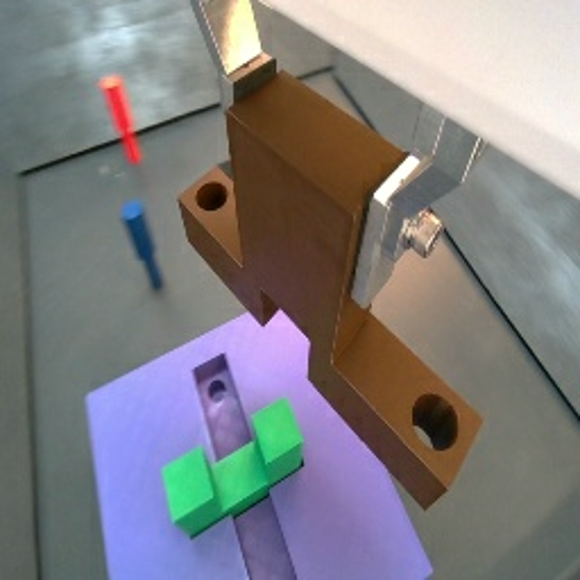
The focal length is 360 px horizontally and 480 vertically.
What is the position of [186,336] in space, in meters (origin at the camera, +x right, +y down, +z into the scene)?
(-0.115, 0.039, 0.425)

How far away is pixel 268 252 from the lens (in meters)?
0.172

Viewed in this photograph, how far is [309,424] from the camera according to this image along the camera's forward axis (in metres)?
0.325

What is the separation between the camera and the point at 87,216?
509mm

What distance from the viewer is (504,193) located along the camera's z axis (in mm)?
449

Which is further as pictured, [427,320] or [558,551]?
[427,320]

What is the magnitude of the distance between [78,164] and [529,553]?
0.686m

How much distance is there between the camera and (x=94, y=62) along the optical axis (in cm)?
54.6

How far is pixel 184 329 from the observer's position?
0.429 metres

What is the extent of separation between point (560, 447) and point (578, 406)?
4.2 centimetres

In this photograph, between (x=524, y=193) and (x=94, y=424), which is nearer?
(x=94, y=424)

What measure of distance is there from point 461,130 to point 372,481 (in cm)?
26.5

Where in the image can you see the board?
(137,442)

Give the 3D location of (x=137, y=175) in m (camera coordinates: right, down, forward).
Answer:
(-0.225, -0.136, 0.545)

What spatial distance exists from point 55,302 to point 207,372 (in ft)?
0.763

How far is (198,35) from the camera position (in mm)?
585

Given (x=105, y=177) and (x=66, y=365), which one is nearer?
(x=66, y=365)

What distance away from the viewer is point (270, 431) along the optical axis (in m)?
0.267
